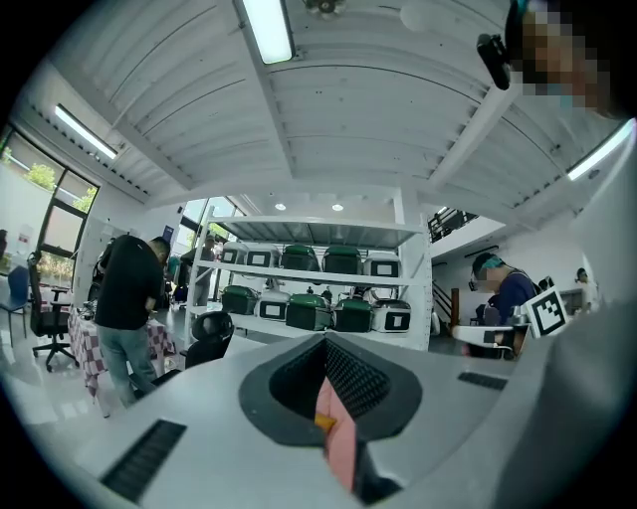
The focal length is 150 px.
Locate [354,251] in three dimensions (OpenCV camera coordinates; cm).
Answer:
(27.2, -3.0, 116.3)

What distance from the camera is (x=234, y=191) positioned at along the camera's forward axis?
6.743 feet

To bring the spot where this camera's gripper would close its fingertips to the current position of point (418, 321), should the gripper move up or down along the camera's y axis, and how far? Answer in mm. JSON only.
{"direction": "down", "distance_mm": 596}

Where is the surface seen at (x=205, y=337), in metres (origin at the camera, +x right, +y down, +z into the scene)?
(-0.626, 0.453, 0.641)

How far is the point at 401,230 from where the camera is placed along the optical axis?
3.523ft

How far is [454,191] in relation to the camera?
1.65 m

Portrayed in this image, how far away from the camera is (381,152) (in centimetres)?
146.9

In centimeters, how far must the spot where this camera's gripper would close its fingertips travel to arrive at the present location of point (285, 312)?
119.1

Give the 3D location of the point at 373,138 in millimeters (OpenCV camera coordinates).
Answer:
(569, -1242, 1314)

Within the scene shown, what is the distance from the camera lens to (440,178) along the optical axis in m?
1.46

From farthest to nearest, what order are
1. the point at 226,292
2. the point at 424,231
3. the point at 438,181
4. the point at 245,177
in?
1. the point at 245,177
2. the point at 438,181
3. the point at 226,292
4. the point at 424,231

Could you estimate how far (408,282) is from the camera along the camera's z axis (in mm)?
971

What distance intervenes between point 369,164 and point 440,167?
888 mm

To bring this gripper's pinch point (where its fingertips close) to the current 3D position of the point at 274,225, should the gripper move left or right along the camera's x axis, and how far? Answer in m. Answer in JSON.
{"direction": "left", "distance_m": 0.420}

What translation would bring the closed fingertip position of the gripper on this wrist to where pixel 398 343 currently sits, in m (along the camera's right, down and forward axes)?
(0.550, 0.580, 0.797)

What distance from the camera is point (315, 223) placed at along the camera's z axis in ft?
3.76

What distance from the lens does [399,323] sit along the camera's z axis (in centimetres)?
103.5

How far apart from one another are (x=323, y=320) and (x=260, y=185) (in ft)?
6.26

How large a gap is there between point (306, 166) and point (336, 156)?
0.44 meters

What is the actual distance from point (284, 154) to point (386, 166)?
125.2cm

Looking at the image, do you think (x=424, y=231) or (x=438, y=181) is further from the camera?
(x=438, y=181)

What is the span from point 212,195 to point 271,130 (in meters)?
1.69

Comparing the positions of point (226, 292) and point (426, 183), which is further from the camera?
point (426, 183)

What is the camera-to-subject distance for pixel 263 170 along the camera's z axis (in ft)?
6.39

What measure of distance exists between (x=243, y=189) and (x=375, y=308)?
2.31 meters

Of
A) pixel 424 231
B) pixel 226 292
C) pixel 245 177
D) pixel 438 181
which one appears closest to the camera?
pixel 424 231

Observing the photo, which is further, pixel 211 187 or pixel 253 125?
pixel 211 187
